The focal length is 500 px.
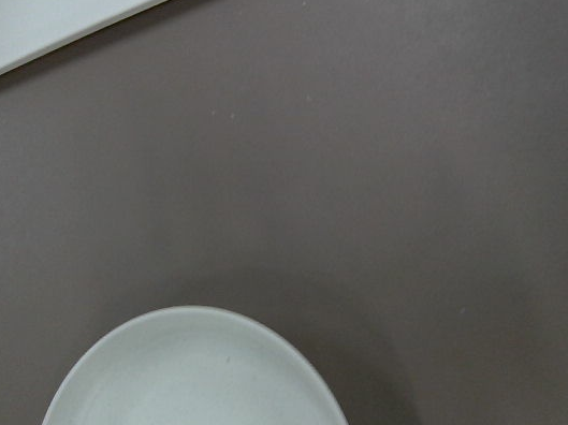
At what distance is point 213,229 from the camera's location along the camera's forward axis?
30.5 cm

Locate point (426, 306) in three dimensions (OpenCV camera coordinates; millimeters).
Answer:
(74, 49, 256)

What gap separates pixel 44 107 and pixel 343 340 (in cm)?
27.5

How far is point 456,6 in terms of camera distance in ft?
0.90

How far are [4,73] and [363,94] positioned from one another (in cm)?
28.8

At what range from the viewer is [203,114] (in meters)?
0.32

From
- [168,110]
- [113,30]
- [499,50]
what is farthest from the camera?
[113,30]

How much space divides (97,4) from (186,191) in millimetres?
165

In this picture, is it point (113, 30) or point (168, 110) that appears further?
point (113, 30)

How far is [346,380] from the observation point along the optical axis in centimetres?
26.3

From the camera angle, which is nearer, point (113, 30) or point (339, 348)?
point (339, 348)

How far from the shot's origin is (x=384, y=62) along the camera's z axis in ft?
0.93

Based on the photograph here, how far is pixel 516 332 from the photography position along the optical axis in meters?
0.24

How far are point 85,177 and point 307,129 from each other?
163 millimetres

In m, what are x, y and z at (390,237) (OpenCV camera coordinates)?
(0.057, 0.014, 0.268)

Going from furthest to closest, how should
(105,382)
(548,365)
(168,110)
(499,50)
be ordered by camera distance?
(168,110) > (105,382) > (499,50) > (548,365)

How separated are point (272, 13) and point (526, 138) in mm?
168

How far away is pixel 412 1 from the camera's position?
11.16 inches

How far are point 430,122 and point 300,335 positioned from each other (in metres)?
0.14

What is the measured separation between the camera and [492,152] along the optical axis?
0.26 meters

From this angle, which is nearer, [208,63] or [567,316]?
[567,316]

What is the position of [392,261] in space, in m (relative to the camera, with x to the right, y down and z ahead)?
(0.058, 0.026, 0.265)

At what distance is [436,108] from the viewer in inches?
10.62
